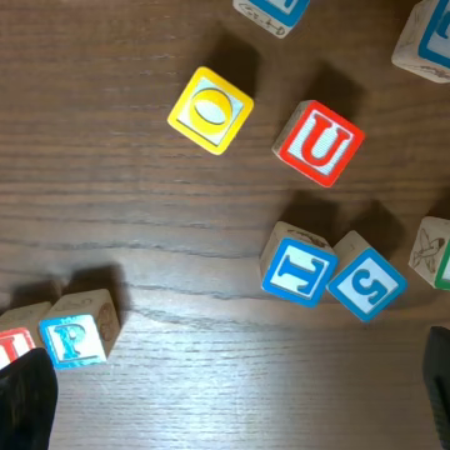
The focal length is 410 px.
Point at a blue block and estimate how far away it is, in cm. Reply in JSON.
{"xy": [368, 286], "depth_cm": 20.2}
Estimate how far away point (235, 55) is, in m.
0.20
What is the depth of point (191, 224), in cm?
22.7
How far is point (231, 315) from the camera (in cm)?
24.2
